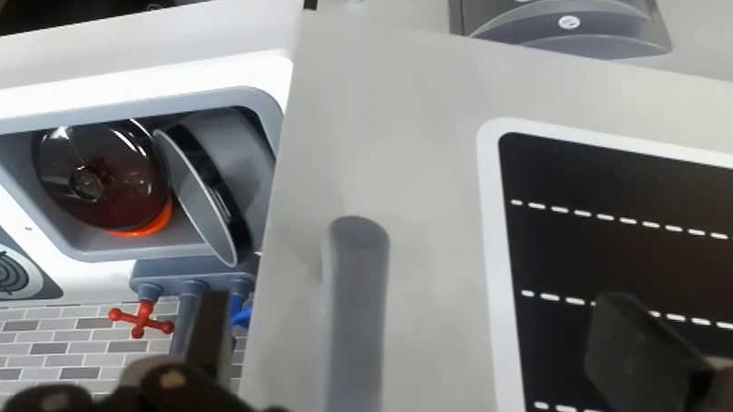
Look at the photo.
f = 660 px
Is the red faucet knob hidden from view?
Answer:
No, the red knob is visible at the lower left.
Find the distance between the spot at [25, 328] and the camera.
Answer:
About 66.7 centimetres.
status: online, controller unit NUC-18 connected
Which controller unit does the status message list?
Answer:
The status message lists NUC-18.
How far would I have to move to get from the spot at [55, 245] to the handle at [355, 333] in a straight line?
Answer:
About 50.9 centimetres.
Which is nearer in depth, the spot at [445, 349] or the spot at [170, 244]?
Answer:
The spot at [445, 349].
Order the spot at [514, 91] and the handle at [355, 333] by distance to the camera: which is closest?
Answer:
The handle at [355, 333].
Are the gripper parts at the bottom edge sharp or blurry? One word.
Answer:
Blurry
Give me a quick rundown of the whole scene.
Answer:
It looks like a toy kitchen seen at an angle, with a grey door with a handle and a black window panel with white dashed lines. To the left is a grey sink basin holding a pot with a clear lid and another grey pan or pot, next to a faucet with red and blue knobs and a grey brick-pattern backsplash. Dark, blurry gripper parts show along the bottom edge.
